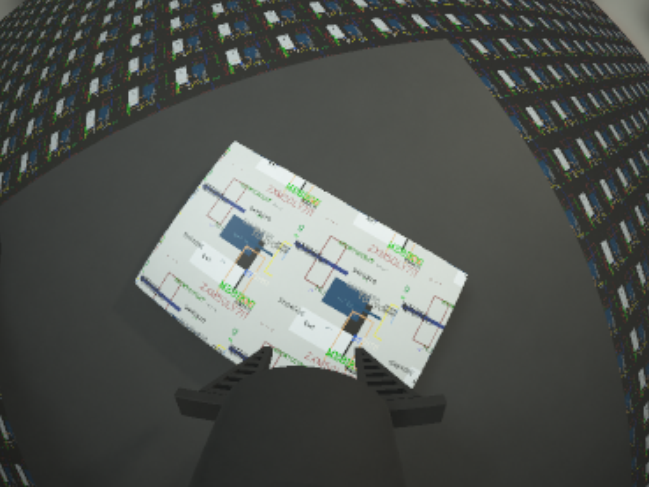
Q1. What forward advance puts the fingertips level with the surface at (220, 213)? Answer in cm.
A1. 8 cm from the fingertips.

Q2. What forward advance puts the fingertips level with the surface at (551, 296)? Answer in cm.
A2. 8 cm from the fingertips.

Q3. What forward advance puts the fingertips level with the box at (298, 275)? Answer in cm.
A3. 6 cm from the fingertips.

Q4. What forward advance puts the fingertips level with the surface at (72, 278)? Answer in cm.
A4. 6 cm from the fingertips.

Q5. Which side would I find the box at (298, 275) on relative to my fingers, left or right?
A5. My answer: left.

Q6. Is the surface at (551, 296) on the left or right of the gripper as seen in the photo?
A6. Right!

